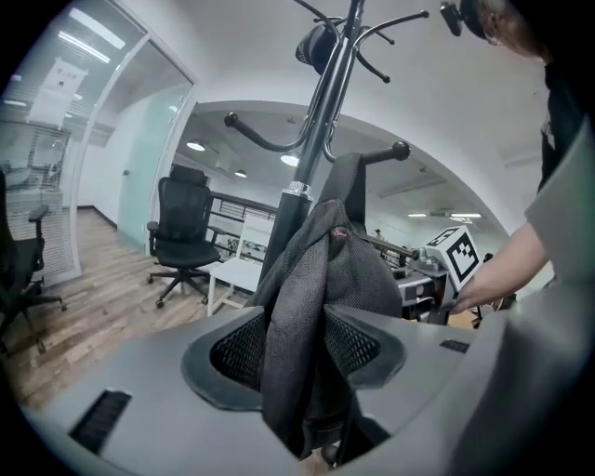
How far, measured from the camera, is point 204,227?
1290 mm

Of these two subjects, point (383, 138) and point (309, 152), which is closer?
point (309, 152)

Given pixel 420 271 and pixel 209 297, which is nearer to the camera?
pixel 420 271

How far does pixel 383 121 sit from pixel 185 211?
223.9cm

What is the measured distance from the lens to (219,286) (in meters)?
1.360

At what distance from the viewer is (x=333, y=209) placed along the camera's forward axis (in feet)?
0.430

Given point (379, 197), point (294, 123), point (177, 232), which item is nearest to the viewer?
point (177, 232)

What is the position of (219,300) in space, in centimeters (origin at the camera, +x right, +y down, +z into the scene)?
(-63.8, 54.4, 105.4)

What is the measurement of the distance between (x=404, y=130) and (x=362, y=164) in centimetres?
188.2

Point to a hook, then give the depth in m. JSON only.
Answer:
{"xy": [377, 156], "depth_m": 0.138}

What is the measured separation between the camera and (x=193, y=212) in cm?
117.4

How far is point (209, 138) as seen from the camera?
322.7 centimetres

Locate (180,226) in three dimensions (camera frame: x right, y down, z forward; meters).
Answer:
(-1.055, -0.100, 1.089)

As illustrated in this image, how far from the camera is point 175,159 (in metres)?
3.265

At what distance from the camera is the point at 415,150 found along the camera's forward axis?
1.188 meters

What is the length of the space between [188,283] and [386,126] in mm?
2543

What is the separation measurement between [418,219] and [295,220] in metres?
7.142

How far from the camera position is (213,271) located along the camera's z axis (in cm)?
87.0
